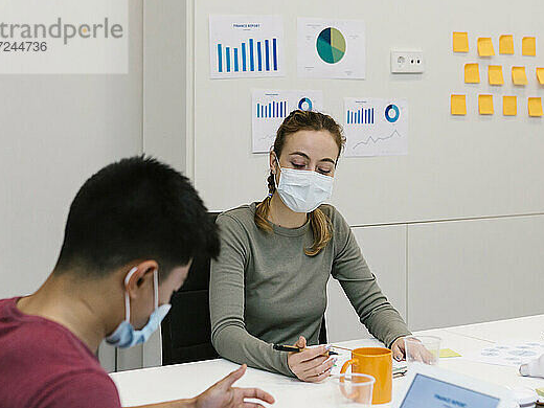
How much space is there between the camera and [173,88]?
10.0 ft

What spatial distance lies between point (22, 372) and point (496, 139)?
116 inches

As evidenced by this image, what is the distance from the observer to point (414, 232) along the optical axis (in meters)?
3.43

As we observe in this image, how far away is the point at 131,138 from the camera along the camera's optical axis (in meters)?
3.28

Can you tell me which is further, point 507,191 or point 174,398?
point 507,191

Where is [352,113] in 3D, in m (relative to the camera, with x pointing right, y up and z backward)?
(0.32, 0.36, -3.25)

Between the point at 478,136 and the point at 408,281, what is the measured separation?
724mm

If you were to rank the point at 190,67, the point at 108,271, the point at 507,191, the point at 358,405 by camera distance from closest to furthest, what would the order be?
the point at 108,271 → the point at 358,405 → the point at 190,67 → the point at 507,191

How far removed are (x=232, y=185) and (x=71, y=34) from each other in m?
0.88

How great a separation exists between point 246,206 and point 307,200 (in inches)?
7.7

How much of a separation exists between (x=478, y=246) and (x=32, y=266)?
1906 mm

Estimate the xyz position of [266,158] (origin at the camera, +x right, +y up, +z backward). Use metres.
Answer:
(-0.02, 0.18, -3.12)

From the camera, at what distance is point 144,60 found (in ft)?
10.7

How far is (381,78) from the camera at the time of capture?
10.9ft

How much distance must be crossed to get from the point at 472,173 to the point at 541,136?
1.46 feet

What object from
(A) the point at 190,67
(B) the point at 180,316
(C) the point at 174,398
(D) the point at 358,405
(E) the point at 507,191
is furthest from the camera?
(E) the point at 507,191

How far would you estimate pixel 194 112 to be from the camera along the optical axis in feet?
9.71

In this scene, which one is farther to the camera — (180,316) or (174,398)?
(180,316)

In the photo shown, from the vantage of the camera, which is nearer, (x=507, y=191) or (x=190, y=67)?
(x=190, y=67)

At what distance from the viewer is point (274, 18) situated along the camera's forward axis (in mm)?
3074

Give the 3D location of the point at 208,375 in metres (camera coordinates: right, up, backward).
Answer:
(-0.14, -0.39, -1.85)

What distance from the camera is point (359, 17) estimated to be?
3247mm

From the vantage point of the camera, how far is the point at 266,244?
226 cm
